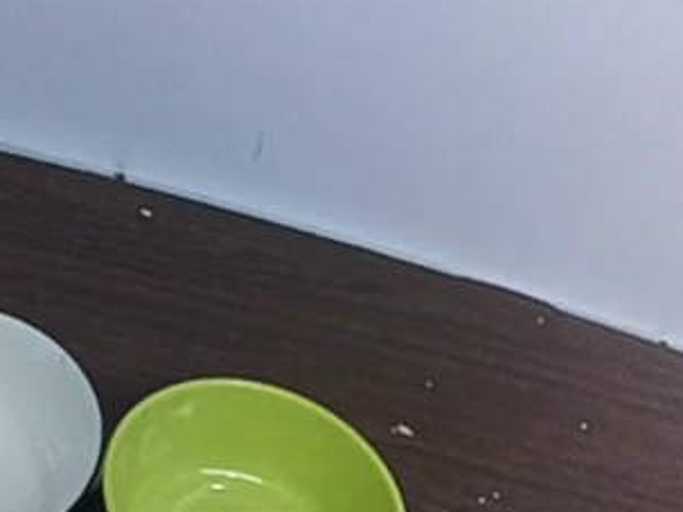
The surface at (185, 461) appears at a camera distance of 0.291 m.
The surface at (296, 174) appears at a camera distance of 0.544 m.
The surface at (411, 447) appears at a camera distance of 0.384 m.
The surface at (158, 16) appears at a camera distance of 0.475 m.
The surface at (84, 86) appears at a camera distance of 0.496 m.
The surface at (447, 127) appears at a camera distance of 0.532 m.
